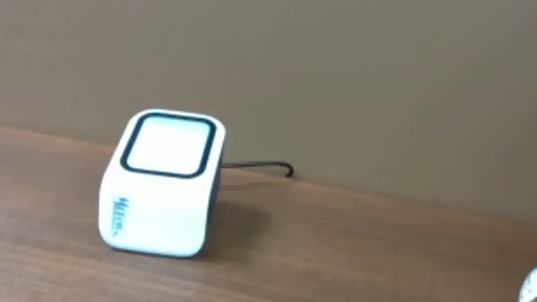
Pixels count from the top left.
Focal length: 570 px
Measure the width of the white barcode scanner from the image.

Looks like 91 millimetres.

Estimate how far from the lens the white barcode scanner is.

The depth is 453 millimetres.

